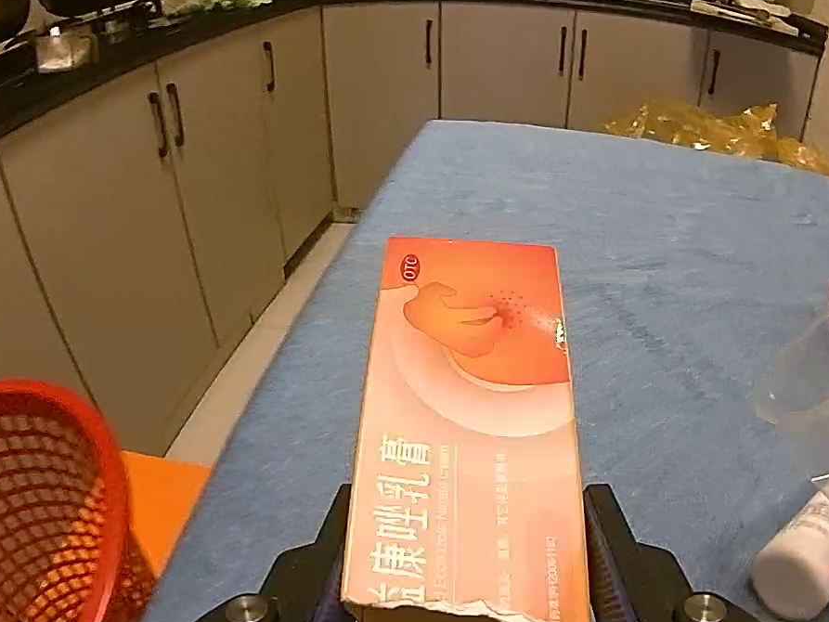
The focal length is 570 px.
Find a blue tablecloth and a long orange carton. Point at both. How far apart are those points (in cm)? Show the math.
Blue tablecloth: pixel (665, 254), depth ≈ 32.6 cm
Long orange carton: pixel (470, 440), depth ≈ 11.3 cm
Offset across the image ≈ 13.8 cm
Depth offset = 32.6 - 11.3 = 21.3 cm
Total distance = √(offset across the image² + depth offset²) = √(13.8² + 21.3²) = 25.4 cm
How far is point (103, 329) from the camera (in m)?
0.820
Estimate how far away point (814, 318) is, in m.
0.286
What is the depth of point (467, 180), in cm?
39.2
